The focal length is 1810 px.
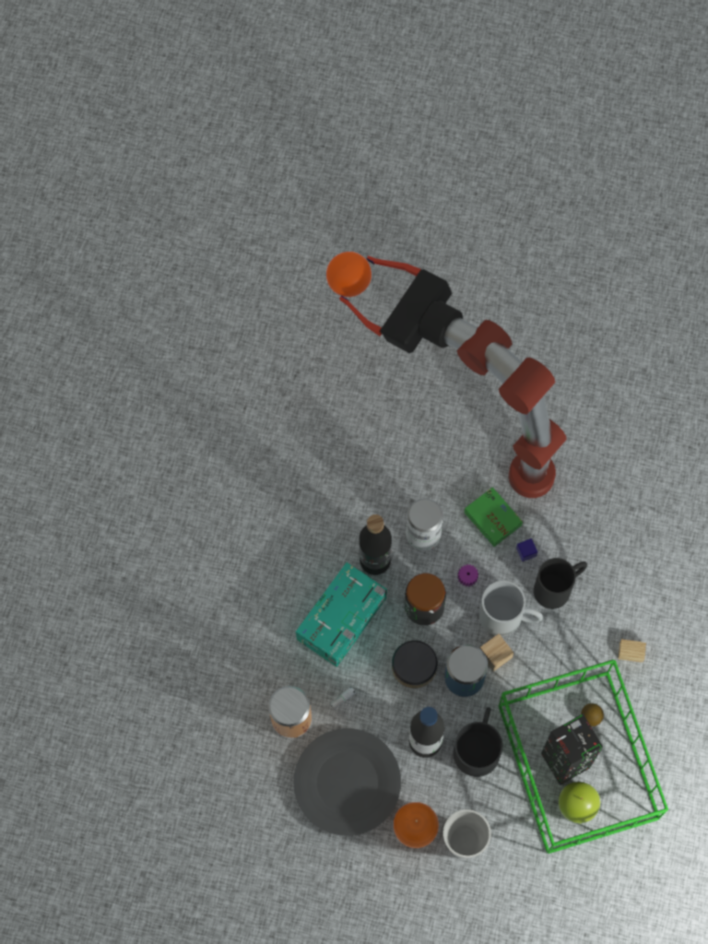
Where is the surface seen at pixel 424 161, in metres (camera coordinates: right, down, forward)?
(0.145, -0.638, 3.713)

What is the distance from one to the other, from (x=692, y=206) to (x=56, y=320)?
1.31 m

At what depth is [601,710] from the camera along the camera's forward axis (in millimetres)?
3289

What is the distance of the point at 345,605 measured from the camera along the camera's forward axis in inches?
131.16

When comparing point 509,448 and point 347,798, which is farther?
point 509,448

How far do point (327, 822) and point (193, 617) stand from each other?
46.3cm

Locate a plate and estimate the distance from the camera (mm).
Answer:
[347, 782], 3281 mm

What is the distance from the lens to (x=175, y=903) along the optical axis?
3216 millimetres

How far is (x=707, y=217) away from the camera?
3.66 m

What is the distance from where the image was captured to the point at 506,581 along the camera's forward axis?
3306 mm

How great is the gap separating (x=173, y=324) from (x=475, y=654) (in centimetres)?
91.7

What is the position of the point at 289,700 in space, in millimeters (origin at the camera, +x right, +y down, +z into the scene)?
(-116, 408, 3226)

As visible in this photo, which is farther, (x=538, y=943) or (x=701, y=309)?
(x=701, y=309)

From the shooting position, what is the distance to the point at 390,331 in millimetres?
3232

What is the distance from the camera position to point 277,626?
3.38 m

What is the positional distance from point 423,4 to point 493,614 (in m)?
1.35

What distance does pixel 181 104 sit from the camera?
3765 millimetres

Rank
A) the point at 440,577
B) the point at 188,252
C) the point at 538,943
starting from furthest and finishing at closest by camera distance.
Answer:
the point at 188,252 → the point at 440,577 → the point at 538,943
